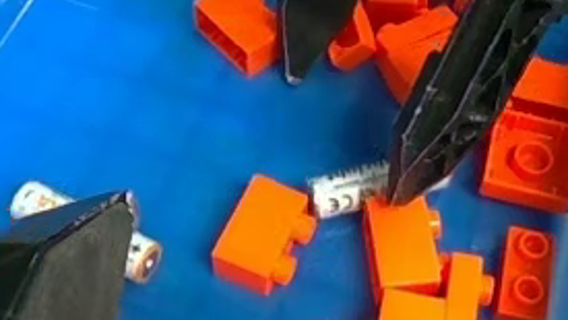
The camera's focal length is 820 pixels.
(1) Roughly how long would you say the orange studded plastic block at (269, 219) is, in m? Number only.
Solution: 0.031
